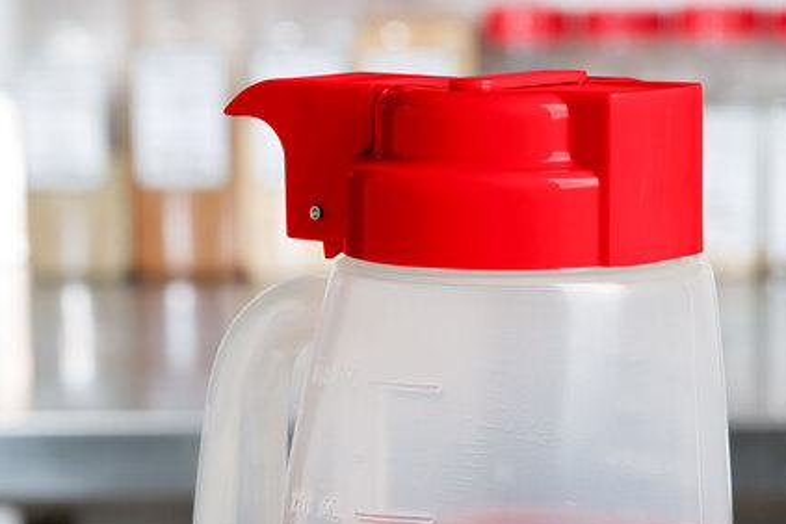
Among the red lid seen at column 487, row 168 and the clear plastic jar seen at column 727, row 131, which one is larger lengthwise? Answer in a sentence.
The bigger one is the clear plastic jar.
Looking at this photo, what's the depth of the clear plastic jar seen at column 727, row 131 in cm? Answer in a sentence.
It's about 189 centimetres away.
